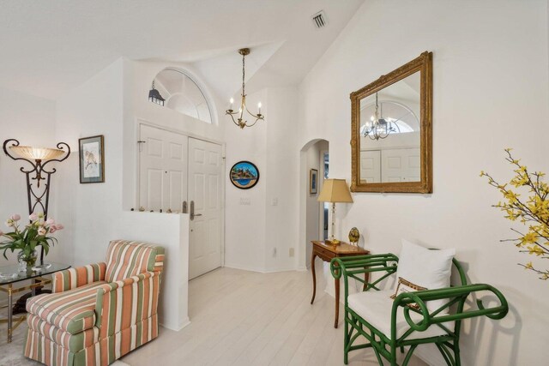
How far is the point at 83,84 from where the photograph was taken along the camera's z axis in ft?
10.1

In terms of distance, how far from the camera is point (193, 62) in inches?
146

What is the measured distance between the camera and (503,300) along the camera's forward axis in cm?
136

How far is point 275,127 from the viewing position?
161 inches

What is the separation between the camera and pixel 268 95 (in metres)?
4.04

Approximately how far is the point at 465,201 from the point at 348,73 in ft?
6.33

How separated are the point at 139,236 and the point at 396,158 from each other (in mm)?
2589

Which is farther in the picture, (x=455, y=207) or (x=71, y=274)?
(x=71, y=274)

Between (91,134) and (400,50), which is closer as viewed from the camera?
(400,50)

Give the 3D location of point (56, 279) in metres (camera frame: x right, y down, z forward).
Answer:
(-1.75, 0.78, 2.06)

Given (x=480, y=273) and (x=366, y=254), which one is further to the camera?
(x=366, y=254)

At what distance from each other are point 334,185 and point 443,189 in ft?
3.59

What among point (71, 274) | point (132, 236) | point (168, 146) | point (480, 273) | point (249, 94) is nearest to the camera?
point (480, 273)

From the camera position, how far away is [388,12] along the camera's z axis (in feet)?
7.79

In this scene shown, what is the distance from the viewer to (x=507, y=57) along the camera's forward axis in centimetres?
146

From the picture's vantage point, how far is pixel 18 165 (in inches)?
115

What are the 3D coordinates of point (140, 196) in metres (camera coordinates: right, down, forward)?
(-1.52, 0.16, 2.91)

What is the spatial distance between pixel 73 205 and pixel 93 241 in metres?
0.59

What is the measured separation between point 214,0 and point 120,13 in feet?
2.77

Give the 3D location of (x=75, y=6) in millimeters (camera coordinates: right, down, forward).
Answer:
(-1656, -1467, 2131)

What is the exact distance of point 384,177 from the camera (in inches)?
94.3

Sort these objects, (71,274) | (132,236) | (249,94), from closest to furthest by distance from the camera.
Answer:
(71,274) → (132,236) → (249,94)

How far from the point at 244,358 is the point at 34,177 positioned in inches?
125
